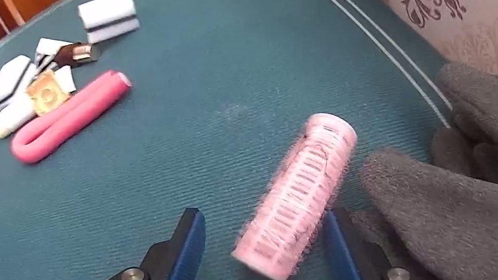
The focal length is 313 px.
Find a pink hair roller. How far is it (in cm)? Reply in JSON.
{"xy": [297, 193], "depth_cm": 11.0}
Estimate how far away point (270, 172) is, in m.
0.15
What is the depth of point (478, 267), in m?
0.07
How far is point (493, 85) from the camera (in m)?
0.09
